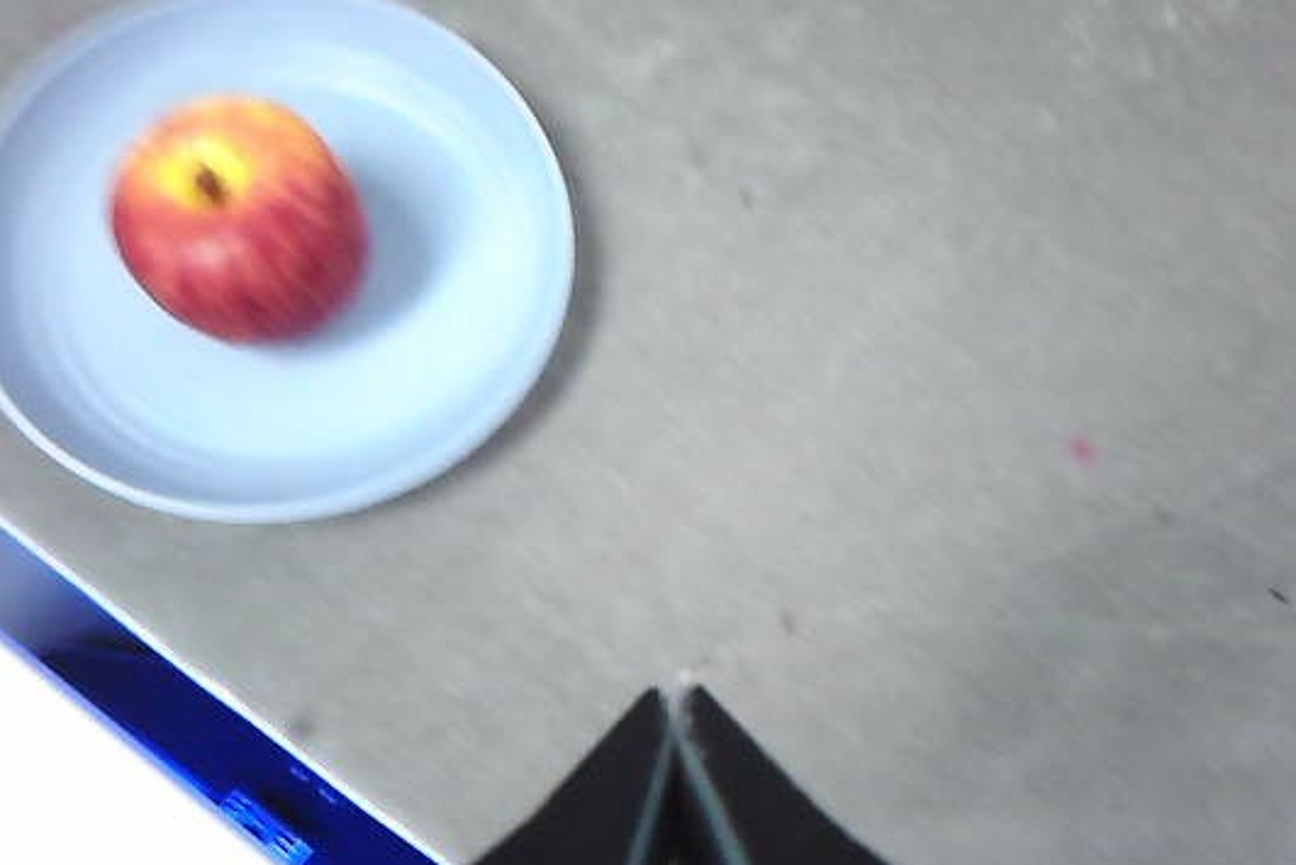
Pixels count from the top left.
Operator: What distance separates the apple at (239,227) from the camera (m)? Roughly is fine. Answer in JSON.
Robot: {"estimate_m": 0.32}
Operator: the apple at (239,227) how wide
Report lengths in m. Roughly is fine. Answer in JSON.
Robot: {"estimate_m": 0.07}
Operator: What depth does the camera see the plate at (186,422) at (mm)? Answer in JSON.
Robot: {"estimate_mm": 368}
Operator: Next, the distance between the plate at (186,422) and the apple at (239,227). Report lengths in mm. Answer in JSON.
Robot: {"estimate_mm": 82}
